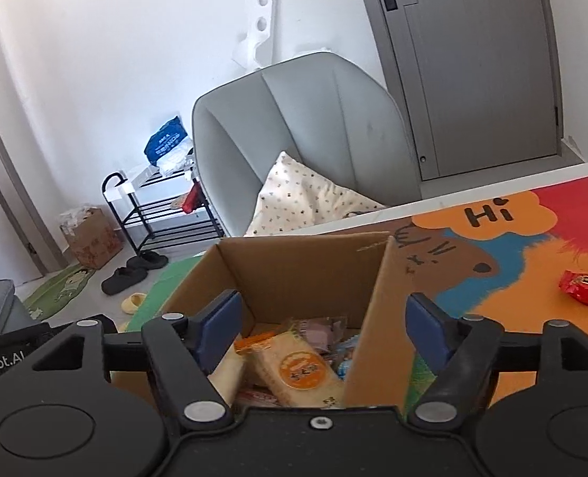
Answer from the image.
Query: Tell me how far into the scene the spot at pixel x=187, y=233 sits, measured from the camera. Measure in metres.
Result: 2.171 metres
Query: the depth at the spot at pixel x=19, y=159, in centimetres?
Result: 209.2 centimetres
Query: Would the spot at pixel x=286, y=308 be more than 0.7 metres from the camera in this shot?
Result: No
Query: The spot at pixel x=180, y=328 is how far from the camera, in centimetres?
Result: 9.6 centimetres
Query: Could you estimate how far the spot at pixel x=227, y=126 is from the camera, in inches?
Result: 30.6 inches
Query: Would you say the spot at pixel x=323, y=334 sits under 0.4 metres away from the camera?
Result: Yes
